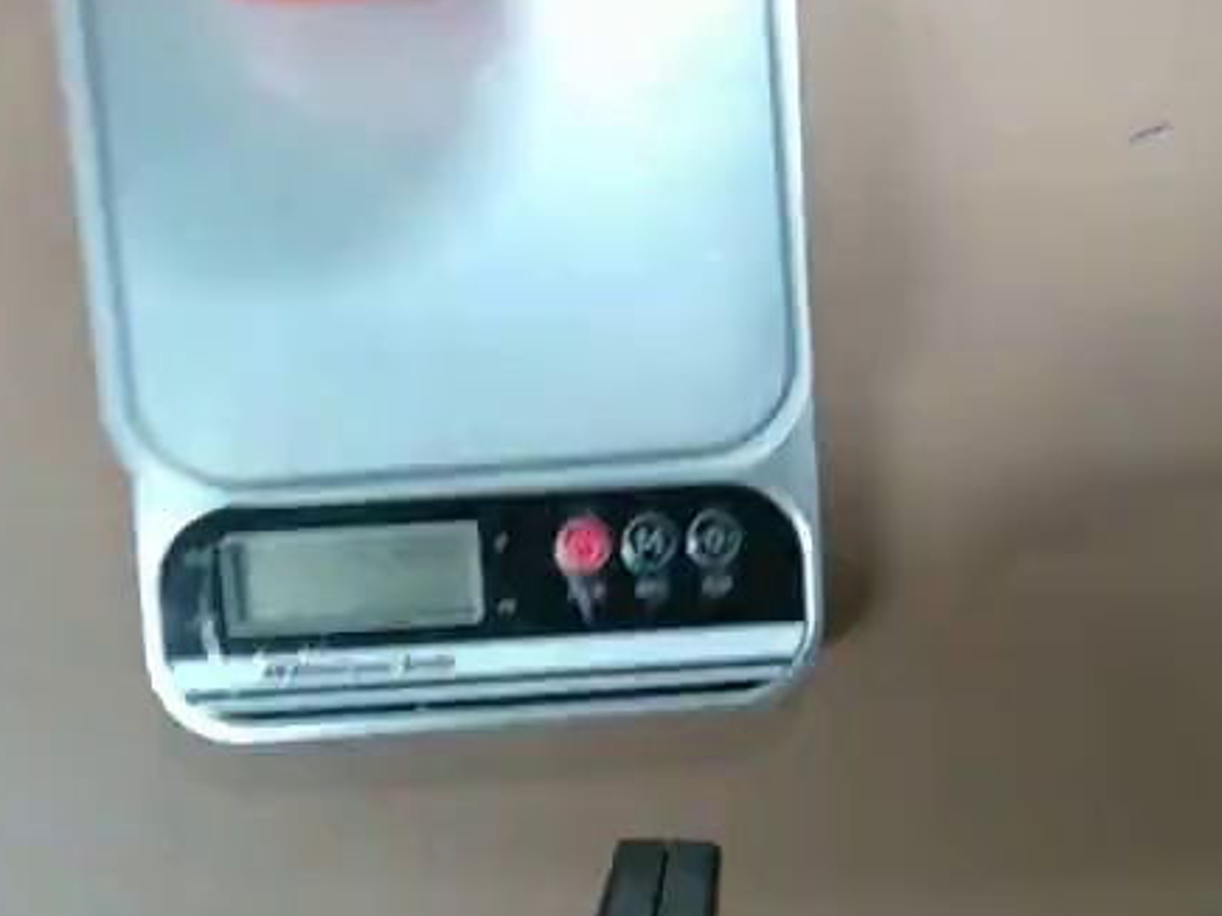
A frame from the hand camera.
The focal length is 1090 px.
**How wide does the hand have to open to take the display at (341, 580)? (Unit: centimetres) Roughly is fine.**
2 centimetres

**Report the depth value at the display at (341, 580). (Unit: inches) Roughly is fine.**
9 inches

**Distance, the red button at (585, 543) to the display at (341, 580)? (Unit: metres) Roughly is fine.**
0.05 metres

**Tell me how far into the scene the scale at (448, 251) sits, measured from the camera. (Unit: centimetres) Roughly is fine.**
22 centimetres

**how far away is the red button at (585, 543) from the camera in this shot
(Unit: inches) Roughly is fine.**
10 inches

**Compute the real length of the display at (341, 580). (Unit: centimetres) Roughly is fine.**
5 centimetres

